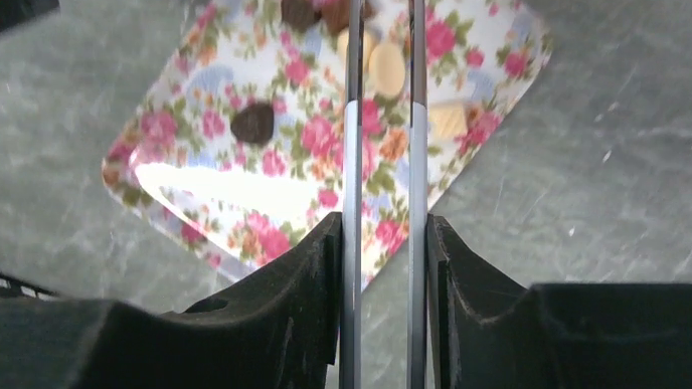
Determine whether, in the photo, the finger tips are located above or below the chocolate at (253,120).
Below
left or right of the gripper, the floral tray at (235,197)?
left
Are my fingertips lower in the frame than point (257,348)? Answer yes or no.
No
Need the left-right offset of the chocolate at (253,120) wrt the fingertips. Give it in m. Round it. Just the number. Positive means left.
+0.10
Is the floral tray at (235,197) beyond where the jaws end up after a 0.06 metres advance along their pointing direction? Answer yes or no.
Yes
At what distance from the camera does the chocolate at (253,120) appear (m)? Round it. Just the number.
0.31
